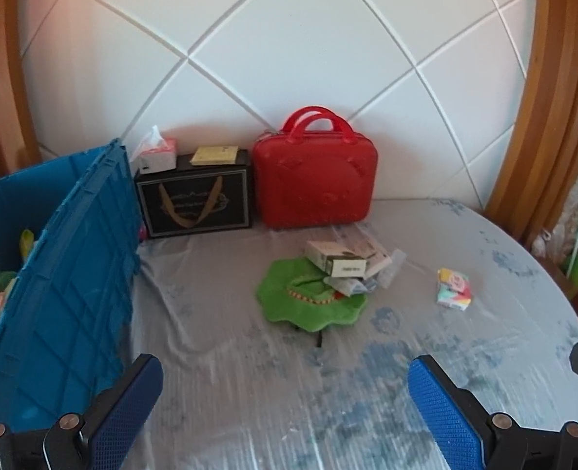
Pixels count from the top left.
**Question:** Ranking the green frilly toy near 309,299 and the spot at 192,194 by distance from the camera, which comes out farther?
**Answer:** the spot at 192,194

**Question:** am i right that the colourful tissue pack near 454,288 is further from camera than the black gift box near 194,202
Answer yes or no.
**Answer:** no

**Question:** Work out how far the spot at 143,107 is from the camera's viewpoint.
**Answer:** 64.4 centimetres

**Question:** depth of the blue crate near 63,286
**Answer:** 25.3 centimetres

